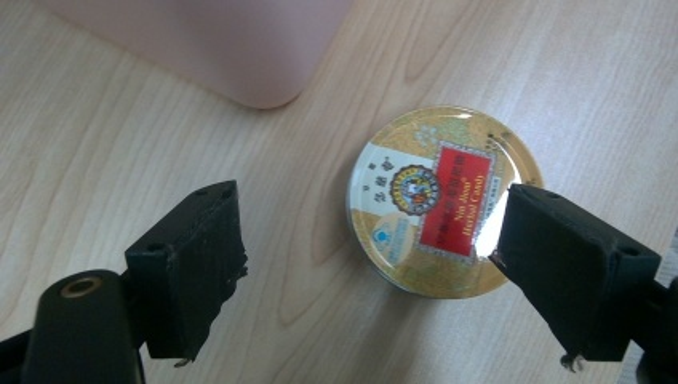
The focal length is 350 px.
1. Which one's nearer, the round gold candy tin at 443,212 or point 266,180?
round gold candy tin at 443,212
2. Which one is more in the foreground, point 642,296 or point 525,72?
point 642,296
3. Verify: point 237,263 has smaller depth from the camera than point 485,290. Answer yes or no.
yes
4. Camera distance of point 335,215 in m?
0.147
